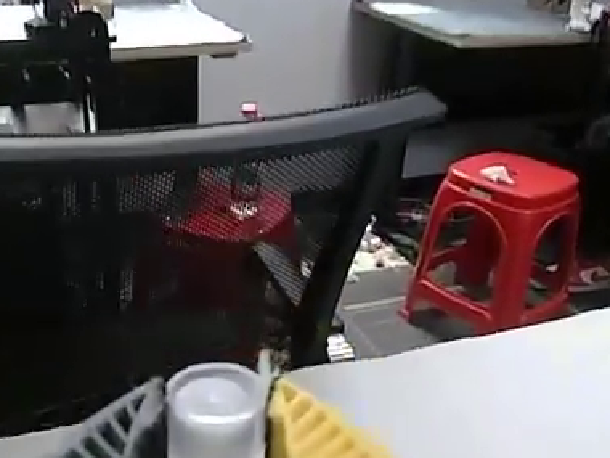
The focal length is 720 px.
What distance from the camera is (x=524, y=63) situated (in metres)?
2.372

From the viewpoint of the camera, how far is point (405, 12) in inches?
91.48

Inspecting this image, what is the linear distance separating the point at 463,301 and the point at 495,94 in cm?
96.4

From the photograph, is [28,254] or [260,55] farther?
[260,55]

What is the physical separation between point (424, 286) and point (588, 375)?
50.72 inches

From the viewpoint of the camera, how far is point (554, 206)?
1642mm

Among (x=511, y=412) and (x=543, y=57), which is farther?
(x=543, y=57)

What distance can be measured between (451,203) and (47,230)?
131.4cm

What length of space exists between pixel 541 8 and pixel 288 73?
0.852m

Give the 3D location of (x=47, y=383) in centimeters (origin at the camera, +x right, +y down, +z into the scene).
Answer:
(-22.6, 13.5, 61.7)

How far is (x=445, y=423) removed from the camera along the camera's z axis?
1.585 ft

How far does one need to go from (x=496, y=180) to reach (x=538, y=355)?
117.7cm

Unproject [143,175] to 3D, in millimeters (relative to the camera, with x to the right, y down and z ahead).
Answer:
(-118, -39, 520)

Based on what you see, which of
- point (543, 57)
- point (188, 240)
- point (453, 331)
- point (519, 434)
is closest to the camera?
point (519, 434)

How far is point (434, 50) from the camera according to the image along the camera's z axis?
232.5 centimetres

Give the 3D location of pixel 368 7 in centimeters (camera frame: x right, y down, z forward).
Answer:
(20.7, -73.2, 244.0)

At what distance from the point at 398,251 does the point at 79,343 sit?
5.397 feet

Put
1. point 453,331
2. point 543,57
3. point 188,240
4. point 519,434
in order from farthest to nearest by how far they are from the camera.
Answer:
point 543,57, point 453,331, point 188,240, point 519,434

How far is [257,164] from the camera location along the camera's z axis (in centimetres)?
54.4

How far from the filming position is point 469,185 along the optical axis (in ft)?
5.572

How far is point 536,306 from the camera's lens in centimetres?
181.7

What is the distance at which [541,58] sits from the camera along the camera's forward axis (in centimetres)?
236.1

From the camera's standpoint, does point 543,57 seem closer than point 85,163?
No
